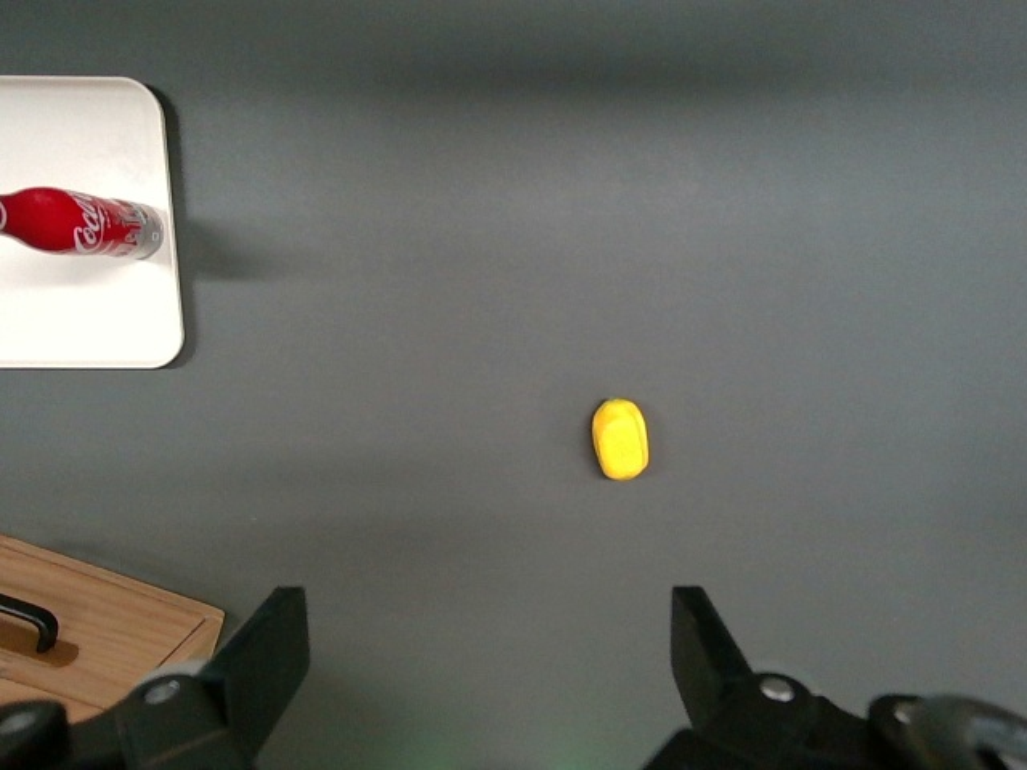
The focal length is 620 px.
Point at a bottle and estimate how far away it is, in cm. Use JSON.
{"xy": [52, 220], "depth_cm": 45.8}
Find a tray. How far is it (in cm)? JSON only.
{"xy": [87, 135], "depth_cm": 57.1}
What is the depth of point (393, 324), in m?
0.60
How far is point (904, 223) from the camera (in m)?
0.59
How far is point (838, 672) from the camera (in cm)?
67.4
